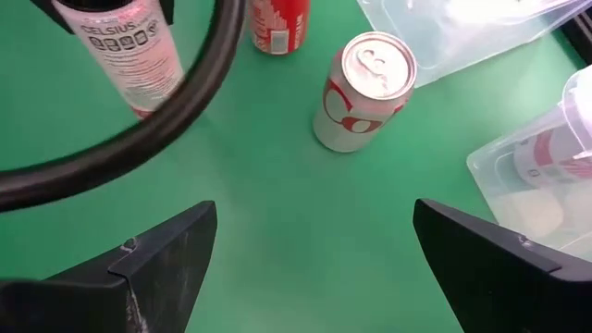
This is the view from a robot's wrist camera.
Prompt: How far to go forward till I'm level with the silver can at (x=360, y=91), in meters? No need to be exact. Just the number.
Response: 0.12

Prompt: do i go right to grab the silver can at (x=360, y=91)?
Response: Yep.

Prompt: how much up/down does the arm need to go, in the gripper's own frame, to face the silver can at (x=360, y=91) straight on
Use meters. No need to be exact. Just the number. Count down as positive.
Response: -0.03

